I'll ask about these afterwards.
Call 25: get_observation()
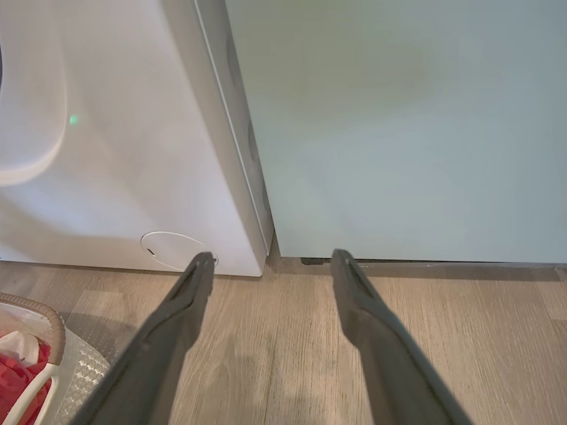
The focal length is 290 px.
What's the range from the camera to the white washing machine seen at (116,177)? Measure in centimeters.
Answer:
28.6 cm
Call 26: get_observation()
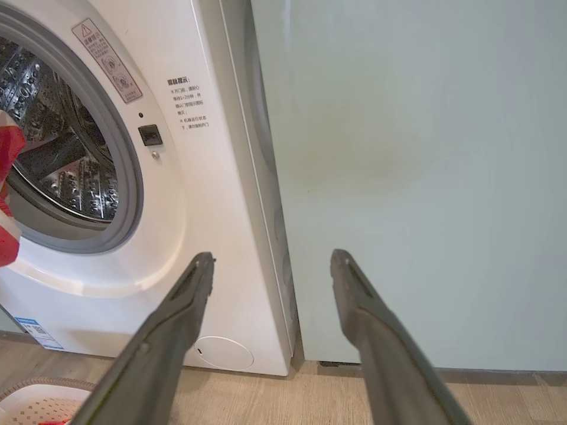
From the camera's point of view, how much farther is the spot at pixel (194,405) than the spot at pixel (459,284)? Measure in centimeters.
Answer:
16.3 cm
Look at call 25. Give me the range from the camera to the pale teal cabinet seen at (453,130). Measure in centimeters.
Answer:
21.8 cm
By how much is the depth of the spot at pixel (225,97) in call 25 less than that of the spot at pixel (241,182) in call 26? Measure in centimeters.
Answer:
8.7 cm
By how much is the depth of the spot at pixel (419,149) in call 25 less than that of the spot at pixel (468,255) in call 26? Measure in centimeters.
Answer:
9.5 cm
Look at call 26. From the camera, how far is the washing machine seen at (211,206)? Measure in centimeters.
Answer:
32.6 cm
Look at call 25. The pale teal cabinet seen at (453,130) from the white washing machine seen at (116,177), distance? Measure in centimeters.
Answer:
30.8 cm
